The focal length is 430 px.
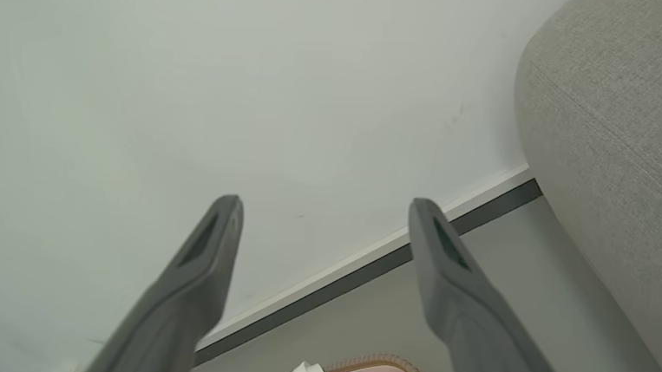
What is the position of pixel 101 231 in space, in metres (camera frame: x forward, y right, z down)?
(0.720, -0.397, 0.079)

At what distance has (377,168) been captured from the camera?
663 millimetres

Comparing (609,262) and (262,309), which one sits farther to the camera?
(262,309)

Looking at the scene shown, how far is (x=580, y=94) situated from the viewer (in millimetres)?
321

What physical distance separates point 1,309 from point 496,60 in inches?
40.13

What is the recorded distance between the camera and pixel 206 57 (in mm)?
554

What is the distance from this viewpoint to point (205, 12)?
0.520m

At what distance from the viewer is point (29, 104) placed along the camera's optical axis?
582 millimetres

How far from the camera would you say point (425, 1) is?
52.1 centimetres

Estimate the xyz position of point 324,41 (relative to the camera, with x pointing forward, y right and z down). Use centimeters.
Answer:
(54.6, -1.0, -18.9)

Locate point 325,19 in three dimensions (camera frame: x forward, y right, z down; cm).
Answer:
(53.1, -0.8, -21.1)

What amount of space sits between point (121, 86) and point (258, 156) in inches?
8.29

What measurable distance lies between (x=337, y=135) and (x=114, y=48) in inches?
12.65

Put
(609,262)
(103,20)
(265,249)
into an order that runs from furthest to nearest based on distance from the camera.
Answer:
(265,249), (103,20), (609,262)

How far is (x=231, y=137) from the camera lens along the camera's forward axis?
24.49 inches

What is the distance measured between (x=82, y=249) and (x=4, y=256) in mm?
153

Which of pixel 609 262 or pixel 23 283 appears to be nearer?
pixel 609 262

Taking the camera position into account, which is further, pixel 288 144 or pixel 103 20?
pixel 288 144

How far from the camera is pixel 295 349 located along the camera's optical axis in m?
0.803

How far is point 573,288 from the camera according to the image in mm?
567

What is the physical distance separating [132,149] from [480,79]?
51.6cm

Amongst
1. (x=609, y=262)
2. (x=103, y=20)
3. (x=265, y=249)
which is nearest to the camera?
(x=609, y=262)

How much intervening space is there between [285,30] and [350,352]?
523 millimetres
